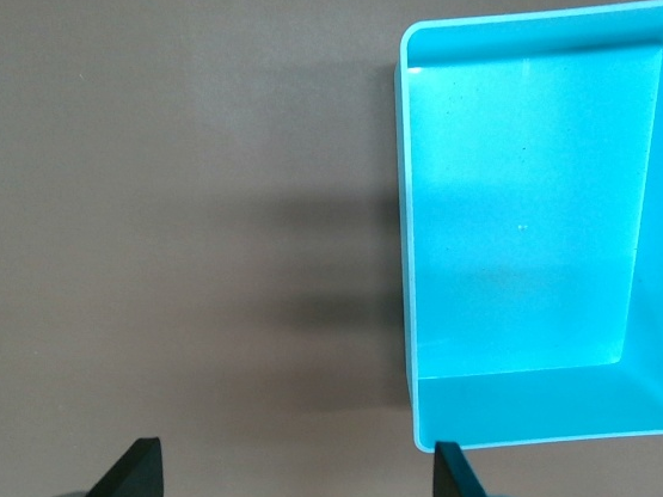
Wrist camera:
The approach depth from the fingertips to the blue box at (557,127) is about 9.8 inches.
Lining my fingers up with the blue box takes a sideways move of 8.1 inches to the right.
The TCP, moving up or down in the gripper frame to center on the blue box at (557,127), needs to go 6.6 inches up.
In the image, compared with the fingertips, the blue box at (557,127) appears higher.
